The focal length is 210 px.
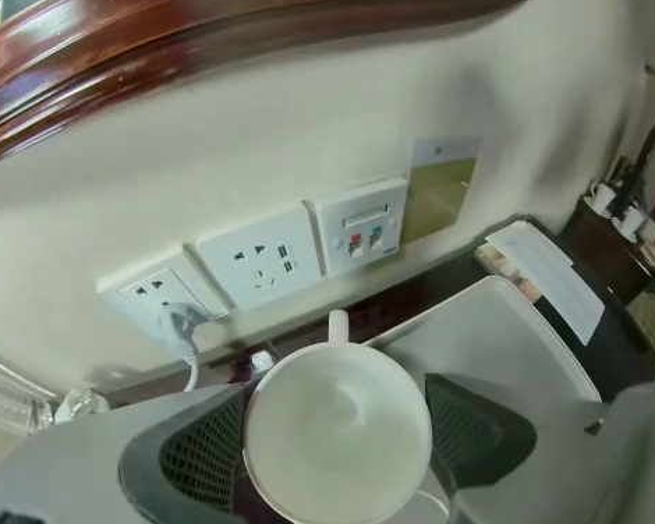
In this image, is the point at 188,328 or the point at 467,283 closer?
the point at 188,328

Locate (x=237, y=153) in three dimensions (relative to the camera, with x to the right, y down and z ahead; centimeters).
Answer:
(-5.7, -6.9, 12.3)

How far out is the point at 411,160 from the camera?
175 millimetres

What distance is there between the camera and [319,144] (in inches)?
5.47

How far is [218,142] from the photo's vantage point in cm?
11.4

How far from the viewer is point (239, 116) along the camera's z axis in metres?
0.109

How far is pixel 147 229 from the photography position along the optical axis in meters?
0.123

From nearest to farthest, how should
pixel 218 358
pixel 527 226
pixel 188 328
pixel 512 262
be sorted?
pixel 188 328 < pixel 218 358 < pixel 512 262 < pixel 527 226

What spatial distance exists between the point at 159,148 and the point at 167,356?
227 mm

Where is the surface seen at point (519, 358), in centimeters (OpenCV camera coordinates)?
(21.0, 10.3, 16.7)

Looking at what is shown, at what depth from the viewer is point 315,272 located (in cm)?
20.8

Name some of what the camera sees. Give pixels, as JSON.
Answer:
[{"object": "white cup", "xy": [336, 436]}]

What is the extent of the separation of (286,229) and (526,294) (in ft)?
1.024

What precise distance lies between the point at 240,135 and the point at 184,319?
157mm

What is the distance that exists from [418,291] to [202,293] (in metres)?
0.249

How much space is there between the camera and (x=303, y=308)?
0.246 metres

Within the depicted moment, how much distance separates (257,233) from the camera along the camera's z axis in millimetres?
158

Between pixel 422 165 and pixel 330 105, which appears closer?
pixel 330 105
